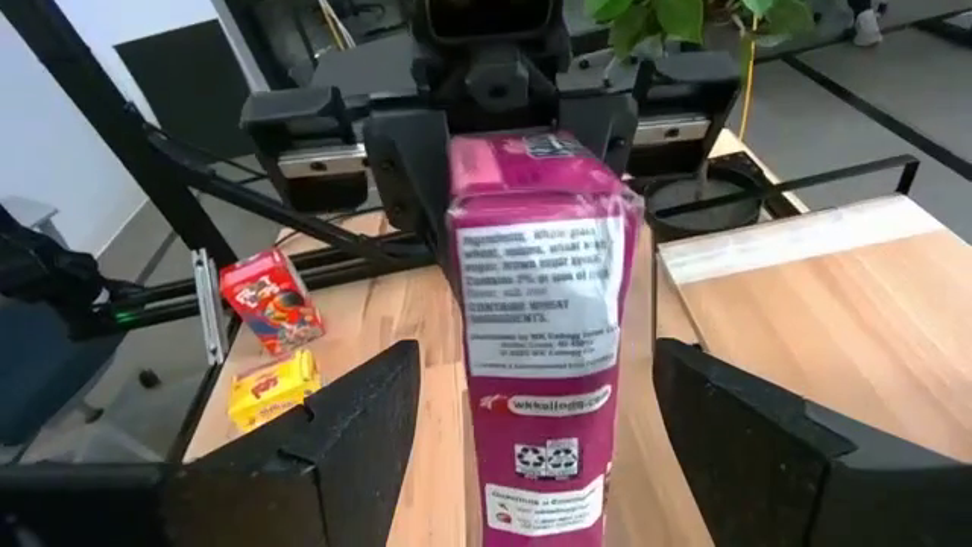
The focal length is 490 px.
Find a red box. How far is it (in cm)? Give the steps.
Pixel: (261, 283)
Opposite edges: (242, 317), (304, 285)
Size in pixels = √((304 - 242)² + (317 - 285)²) = 70 px
Physical size ≈ 8.0 cm
Distance from the camera = focal length × physical size / size in pixels = 490 × 8.0 / 70 = 56.0 cm
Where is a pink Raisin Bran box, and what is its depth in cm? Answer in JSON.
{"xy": [544, 211], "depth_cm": 8.3}
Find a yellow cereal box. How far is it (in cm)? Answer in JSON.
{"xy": [275, 386], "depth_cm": 41.7}
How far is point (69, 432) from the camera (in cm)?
152.8
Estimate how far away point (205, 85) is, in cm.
313.3
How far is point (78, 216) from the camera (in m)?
2.65
